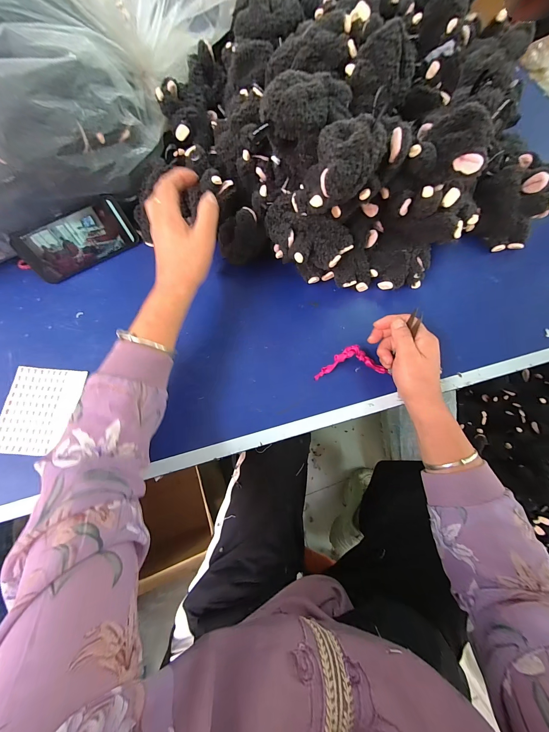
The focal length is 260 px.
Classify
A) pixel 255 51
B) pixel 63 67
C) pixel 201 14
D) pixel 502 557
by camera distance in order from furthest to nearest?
pixel 201 14
pixel 255 51
pixel 63 67
pixel 502 557

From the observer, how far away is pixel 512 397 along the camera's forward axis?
734 mm

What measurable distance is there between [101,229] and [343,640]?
24.80 inches

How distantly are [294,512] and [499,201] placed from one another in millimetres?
621

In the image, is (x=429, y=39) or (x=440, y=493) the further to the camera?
(x=429, y=39)

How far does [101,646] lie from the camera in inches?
6.25

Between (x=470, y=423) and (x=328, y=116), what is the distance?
80.3 cm

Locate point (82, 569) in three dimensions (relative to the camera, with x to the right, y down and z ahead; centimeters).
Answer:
(-13.6, 14.4, 18.5)

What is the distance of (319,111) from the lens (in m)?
0.32

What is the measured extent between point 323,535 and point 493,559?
1.949 ft

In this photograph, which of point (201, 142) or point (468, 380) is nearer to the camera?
point (468, 380)

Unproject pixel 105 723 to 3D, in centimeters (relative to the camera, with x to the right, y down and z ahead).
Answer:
(-8.8, 18.6, 13.6)

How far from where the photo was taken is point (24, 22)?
0.30m

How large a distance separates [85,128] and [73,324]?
0.27 metres

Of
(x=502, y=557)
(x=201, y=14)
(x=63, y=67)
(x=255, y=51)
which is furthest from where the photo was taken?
(x=201, y=14)

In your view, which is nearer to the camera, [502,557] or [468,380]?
[502,557]

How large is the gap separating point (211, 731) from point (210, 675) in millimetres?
34

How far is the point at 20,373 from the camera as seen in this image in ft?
1.26

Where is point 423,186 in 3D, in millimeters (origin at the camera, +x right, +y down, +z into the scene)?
(203, -244, 355)

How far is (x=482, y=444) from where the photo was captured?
2.167 feet

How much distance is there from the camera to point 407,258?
41.5cm

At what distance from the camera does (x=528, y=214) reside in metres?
0.43

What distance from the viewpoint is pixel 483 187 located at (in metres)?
0.45
